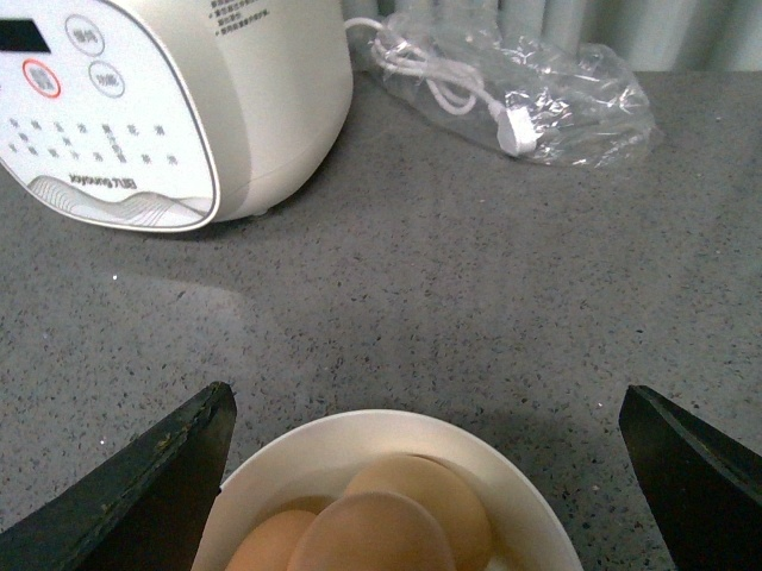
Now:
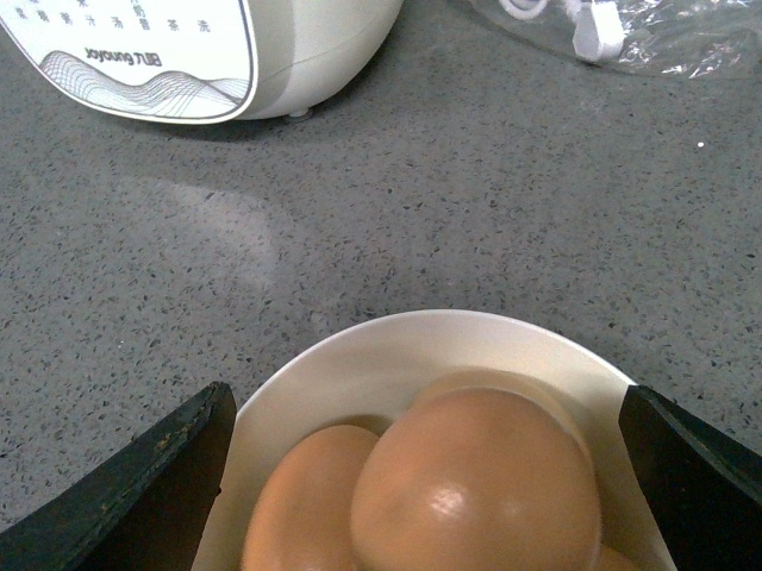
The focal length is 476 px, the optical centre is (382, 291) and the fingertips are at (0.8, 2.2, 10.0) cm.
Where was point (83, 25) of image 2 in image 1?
[69, 158]
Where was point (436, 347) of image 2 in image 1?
[369, 439]
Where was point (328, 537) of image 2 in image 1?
out of view
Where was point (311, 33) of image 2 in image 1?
[265, 155]
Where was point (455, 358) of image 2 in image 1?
[384, 449]
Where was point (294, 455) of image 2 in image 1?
[249, 539]
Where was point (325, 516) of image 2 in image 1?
out of view
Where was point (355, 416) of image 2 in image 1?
[302, 499]
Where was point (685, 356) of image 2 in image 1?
[583, 425]
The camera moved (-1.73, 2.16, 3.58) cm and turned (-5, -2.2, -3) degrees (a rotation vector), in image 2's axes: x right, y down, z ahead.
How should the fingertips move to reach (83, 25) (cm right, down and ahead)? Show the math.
In image 1: (69, 158)
Lens distortion: small
Without the rotation = (69, 158) rotated by (5, 2.2, 3) degrees = (94, 100)
Disparity in y = 100 - 25 = 75 px
Pixels from centre = 100 - 291 = -191 px
Depth = (focal length * move down - pixels from centre * move ahead) / disparity = (476 * 2.16 - (-191) * 3.58) / 75 = (1028.16 - (-683.78)) / 75 = 1711.94 / 75 = 22.8 cm
Right of the camera: about -14.5 cm
Down from the camera: about -12.9 cm
Offset = (right, down, depth) - fingertips = (-14.5, -12.9, 22.8) - (0.8, 2.2, 10.0) = (-15.3, -15.1, 12.8) cm
Would closing now pinch that exact spot? no
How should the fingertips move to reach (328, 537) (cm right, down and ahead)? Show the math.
In image 1: out of view, so can't triangulate
Depth by eye: about 10.2 cm
Right of the camera = (x - centre x) * depth / focal length = (328 - 382) * 10.2 / 476 = -1.2 cm
Down from the camera = (y - centre y) * depth / focal length = (537 - 291) * 10.2 / 476 = 5.3 cm
Offset = (right, down, depth) - fingertips = (-1.2, 5.3, 10.2) - (0.8, 2.2, 10.0) = (-2.0, 3.1, 0.2) cm
Would closing now pinch that exact spot? no
